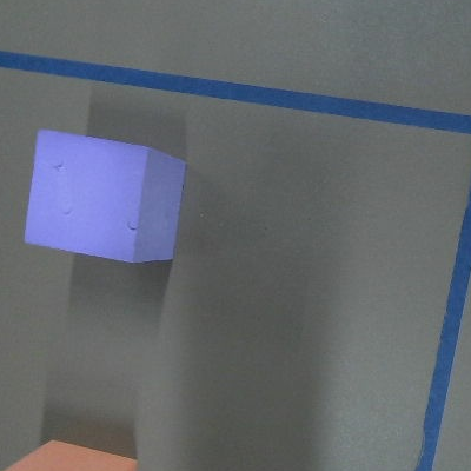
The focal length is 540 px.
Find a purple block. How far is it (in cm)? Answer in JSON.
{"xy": [103, 197], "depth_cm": 27.9}
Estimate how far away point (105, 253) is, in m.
0.281
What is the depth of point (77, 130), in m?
0.341
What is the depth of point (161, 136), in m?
0.334
